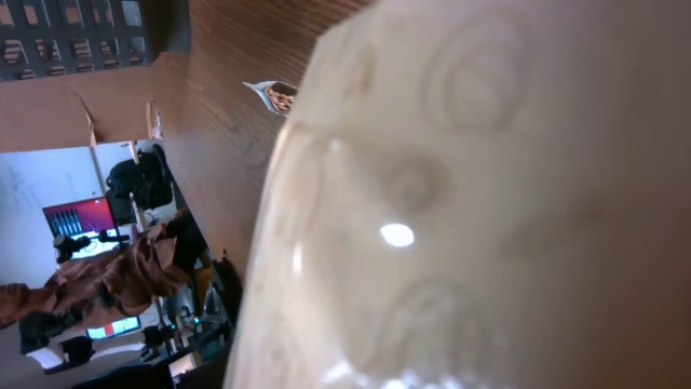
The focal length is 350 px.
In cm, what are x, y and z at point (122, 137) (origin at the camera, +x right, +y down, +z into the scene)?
(-45.9, -11.5, 72.5)

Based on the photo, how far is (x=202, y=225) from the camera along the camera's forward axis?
21.44 inches

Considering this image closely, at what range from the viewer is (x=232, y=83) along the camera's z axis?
0.290 m

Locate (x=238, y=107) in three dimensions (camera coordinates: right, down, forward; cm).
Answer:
(-8.7, -7.1, 29.2)

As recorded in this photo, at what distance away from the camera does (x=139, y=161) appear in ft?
13.266

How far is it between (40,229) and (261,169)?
4839 mm

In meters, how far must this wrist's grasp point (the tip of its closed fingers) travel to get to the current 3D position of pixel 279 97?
0.166

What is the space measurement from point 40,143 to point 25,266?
4231mm

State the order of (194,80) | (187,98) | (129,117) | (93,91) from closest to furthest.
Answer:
(194,80) < (187,98) < (93,91) < (129,117)

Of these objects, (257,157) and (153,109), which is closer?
(257,157)

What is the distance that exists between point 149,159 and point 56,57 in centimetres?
424.3

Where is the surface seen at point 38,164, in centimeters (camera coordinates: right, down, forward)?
(-345.0, -31.9, 393.1)

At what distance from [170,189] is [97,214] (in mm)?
1271

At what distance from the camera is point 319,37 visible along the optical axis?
0.172 metres

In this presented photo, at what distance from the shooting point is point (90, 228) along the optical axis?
2667mm

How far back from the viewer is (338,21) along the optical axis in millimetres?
158

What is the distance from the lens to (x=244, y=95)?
0.275 m

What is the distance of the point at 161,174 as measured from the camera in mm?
3975

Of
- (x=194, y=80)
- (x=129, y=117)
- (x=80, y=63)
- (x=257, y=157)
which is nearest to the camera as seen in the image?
(x=257, y=157)

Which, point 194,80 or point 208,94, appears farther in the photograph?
point 194,80

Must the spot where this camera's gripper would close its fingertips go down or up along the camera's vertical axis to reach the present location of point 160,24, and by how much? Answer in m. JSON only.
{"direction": "up", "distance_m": 0.201}

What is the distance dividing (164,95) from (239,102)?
1.232 ft

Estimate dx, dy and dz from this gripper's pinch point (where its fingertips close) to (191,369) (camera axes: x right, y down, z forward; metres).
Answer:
(-0.140, 0.129, 0.229)

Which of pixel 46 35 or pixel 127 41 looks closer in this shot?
pixel 46 35

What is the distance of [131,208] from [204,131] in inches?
121.73

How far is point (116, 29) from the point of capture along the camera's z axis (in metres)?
0.316
